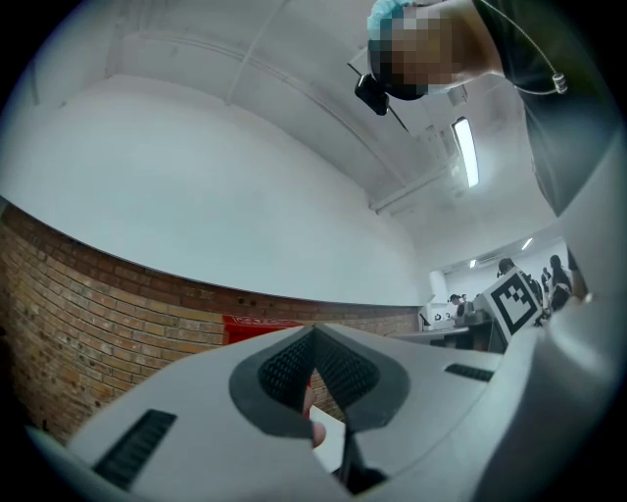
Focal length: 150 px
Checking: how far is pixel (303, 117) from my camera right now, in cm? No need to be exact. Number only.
129
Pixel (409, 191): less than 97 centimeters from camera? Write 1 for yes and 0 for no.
0
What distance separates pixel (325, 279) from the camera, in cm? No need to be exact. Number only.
110
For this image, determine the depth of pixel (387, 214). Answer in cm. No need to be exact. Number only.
255
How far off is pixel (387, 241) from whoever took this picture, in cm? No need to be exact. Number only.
212
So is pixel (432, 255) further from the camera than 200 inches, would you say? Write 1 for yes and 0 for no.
0
